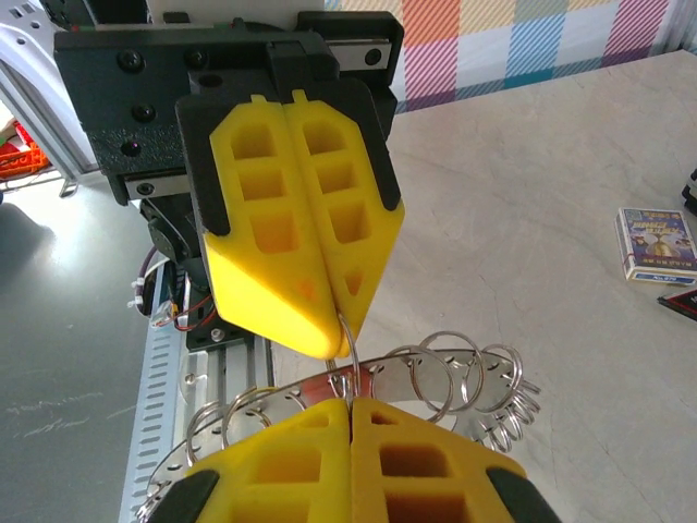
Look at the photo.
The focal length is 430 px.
What's the range from the camera to point [253, 62]? Give it in centimetres. Return JSON.
Answer:
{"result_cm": 11.9}
Point [670, 445] and point [653, 83]: which is further from the camera? Return JSON.
Answer:
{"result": "point [653, 83]"}
Which sits closer to the camera, point [303, 459] or point [159, 206], in this frame? Return JSON.
Answer:
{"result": "point [303, 459]"}
